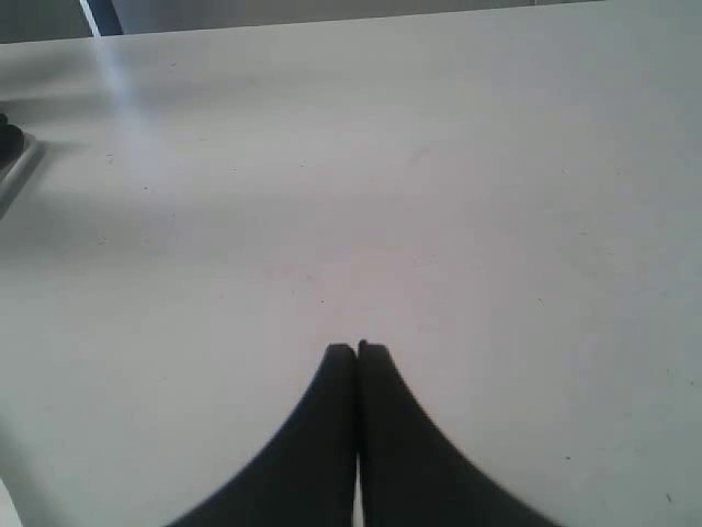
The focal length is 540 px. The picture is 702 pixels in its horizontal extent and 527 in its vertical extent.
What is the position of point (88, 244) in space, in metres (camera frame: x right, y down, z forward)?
(-0.182, 0.003, 0.379)

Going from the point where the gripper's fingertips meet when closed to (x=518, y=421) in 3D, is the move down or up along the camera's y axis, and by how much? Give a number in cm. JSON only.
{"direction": "down", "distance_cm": 5.2}

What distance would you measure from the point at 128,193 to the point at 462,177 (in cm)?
25.8

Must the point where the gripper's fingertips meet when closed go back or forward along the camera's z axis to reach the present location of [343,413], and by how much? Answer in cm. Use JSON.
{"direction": "back", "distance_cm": 3.2}

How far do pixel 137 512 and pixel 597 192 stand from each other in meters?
0.337

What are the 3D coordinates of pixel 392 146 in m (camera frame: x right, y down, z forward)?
(0.036, -0.077, 0.451)

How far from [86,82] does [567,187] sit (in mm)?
517

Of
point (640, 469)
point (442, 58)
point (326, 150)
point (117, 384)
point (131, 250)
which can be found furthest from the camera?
point (442, 58)

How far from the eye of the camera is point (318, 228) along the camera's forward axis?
0.373 meters

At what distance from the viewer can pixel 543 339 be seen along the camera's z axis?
0.938 ft

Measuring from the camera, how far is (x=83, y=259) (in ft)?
1.199

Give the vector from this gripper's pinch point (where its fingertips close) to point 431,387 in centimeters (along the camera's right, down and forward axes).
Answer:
(3.9, 4.1, 14.9)

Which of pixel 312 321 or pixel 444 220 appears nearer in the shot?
pixel 312 321

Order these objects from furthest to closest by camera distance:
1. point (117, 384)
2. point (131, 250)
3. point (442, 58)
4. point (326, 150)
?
point (442, 58) > point (326, 150) > point (131, 250) > point (117, 384)

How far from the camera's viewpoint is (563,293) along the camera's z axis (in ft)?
1.016

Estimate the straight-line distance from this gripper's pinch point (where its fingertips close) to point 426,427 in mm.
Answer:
38

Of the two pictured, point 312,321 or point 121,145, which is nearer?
point 312,321

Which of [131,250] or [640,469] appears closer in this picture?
[640,469]

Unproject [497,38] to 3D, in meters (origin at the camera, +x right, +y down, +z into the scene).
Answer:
(0.168, -0.227, 0.617)

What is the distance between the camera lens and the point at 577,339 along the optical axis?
0.284 m

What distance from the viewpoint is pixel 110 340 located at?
308mm

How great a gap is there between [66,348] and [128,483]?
0.100 metres

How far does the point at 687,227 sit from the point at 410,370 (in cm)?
20.9

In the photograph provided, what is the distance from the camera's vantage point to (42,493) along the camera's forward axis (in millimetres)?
241

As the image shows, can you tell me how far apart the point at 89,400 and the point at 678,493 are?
0.896 feet

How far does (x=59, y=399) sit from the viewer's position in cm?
28.0

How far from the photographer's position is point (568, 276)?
32.0 cm
